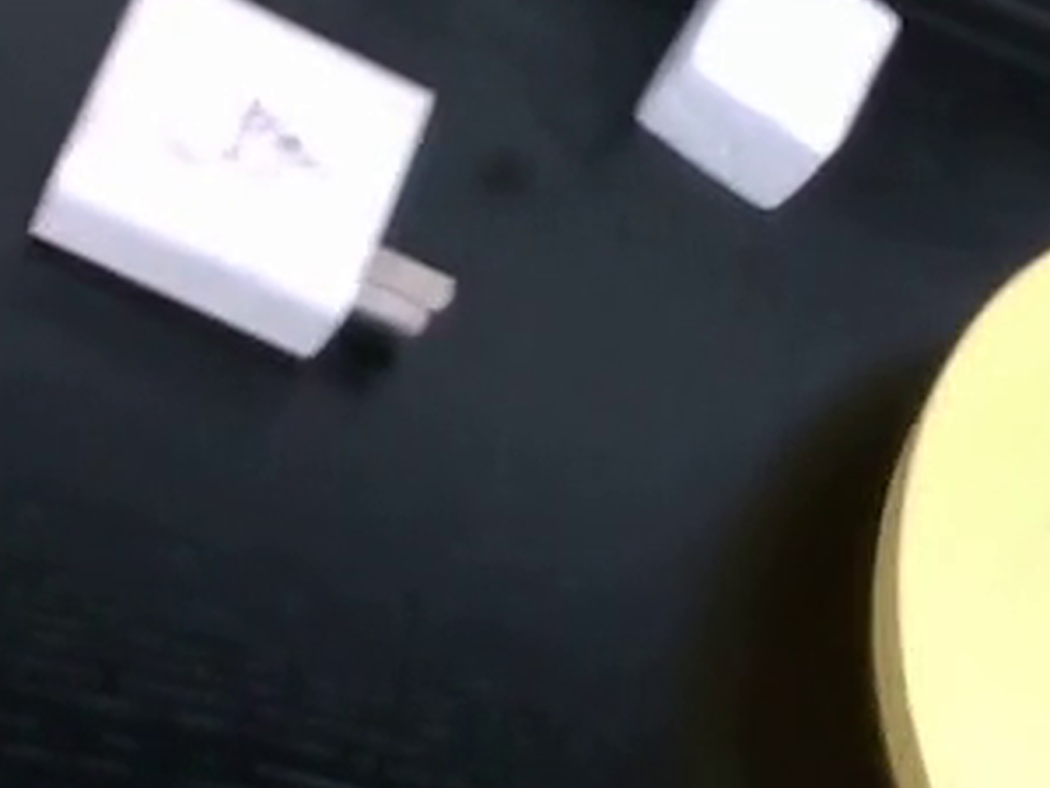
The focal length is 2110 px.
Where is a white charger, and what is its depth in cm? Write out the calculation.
Pixel: (232, 166)
Edges: (213, 316), (337, 46)
Apparent span = sqrt((337 - 213)^2 + (316 - 46)^2) = 297 px
Actual span: about 5.3 cm
Distance from the camera = focal length * actual span / apparent span = 2110 * 5.3 / 297 = 37.7 cm
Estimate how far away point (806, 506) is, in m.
0.414
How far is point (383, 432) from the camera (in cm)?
38.6
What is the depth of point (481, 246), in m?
0.406
